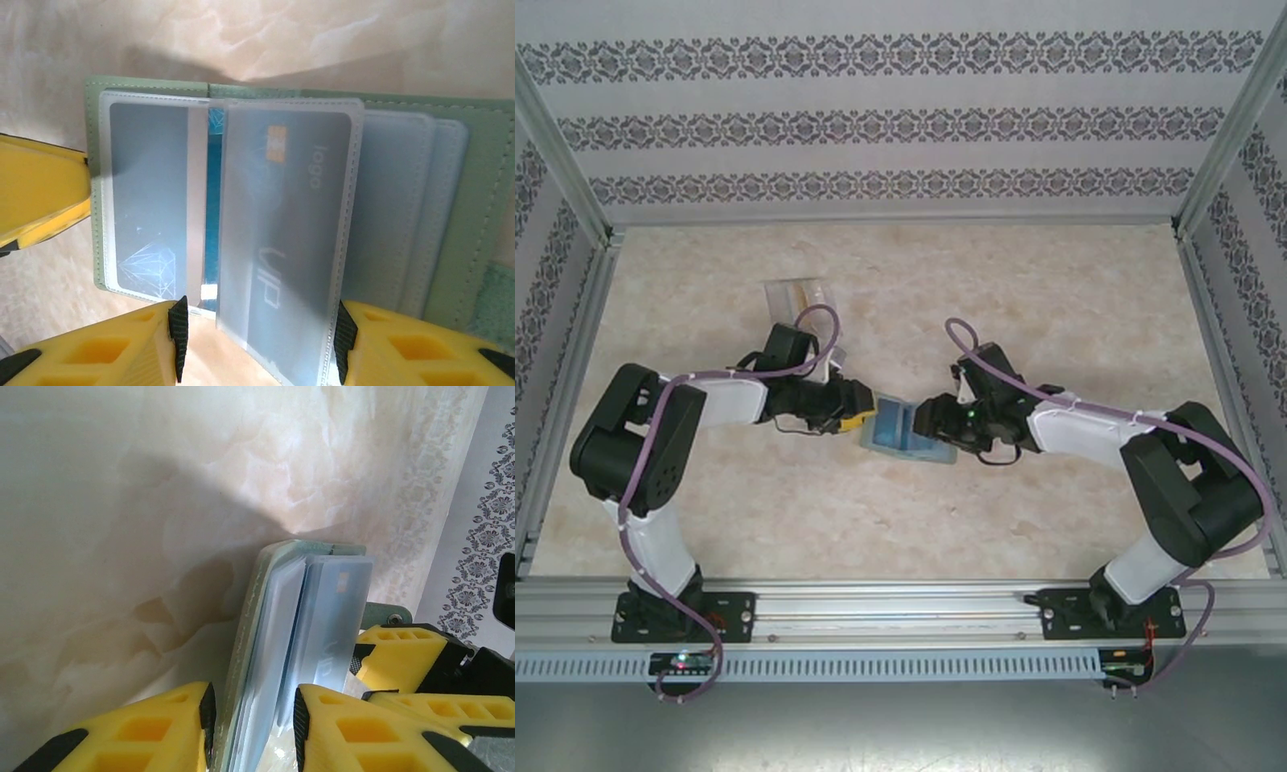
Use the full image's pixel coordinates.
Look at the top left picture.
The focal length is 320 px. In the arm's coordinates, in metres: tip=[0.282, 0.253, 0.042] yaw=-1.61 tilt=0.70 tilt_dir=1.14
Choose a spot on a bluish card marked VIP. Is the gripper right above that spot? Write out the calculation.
Bluish card marked VIP: at (281, 242)
Where the gripper would land: (287, 295)
Offset right in the image ≈ -0.002 m
Offset up in the image ≈ 0.018 m
Image right, in the arm's axes = (cos(yaw), sin(yaw)) = (cos(-1.61), sin(-1.61)) = (-0.039, -0.999)
Image up, in the arm's axes = (-sin(yaw), cos(yaw)) = (0.999, -0.039)
Move = offset right * image right + offset up * image up = -0.002 * (-0.039, -0.999) + 0.018 * (0.999, -0.039) = (0.018, 0.001) m
Target = tip + move = (0.282, 0.253) + (0.018, 0.001) = (0.300, 0.254) m
Length of the move = sqrt(0.018^2 + 0.001^2) = 0.018 m
Lined up (within 0.02 m)? 0.018 < 0.02, so yes
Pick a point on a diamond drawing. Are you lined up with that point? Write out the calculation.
Diamond drawing: at (151, 268)
Where the gripper would land: (287, 295)
Offset right in the image ≈ -0.071 m
Offset up in the image ≈ -0.009 m (measured parallel to the ground, though from here the point appears above the landing spot)
Image right, in the arm's axes = (cos(yaw), sin(yaw)) = (cos(-1.61), sin(-1.61)) = (-0.039, -0.999)
Image up, in the arm's axes = (-sin(yaw), cos(yaw)) = (0.999, -0.039)
Move = offset right * image right + offset up * image up = -0.071 * (-0.039, -0.999) + (-0.009) * (0.999, -0.039) = (-0.006, 0.071) m
Target = tip + move = (0.282, 0.253) + (-0.006, 0.071) = (0.276, 0.324) m
Length of the move = sqrt((-0.006)^2 + 0.071^2) = 0.071 m
Lined up (within 0.02 m)? 0.071 >= 0.02, so no
